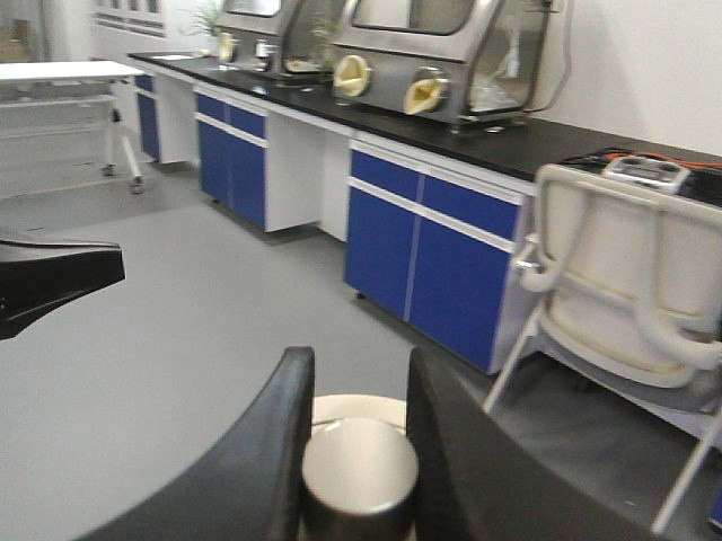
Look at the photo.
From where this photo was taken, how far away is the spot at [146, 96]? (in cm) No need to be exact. Somewhere near 366 centimeters.
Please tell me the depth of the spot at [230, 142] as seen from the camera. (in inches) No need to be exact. Maybe 113 inches.
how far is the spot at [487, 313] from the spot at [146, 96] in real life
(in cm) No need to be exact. That's roughly 287 centimeters.
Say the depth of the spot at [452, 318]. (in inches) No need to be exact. 73 inches from the camera.
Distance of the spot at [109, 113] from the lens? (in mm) Close to 3442 millimeters.
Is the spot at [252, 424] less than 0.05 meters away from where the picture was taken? No.
